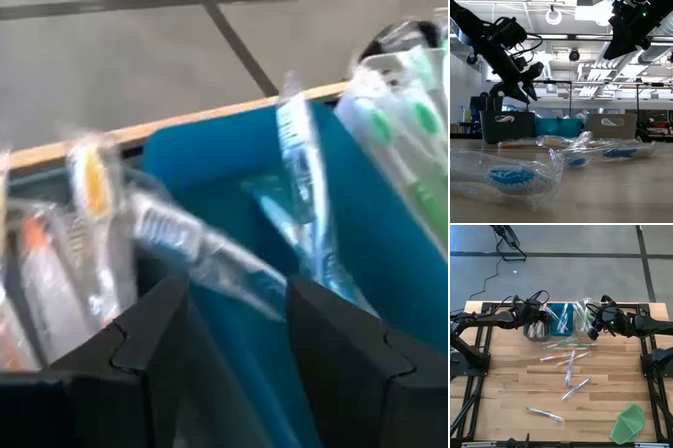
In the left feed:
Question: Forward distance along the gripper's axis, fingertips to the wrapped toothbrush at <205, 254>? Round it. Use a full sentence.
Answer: Measured along the approach axis, the fingertips are short of the wrapped toothbrush at <205, 254> by 5 centimeters.

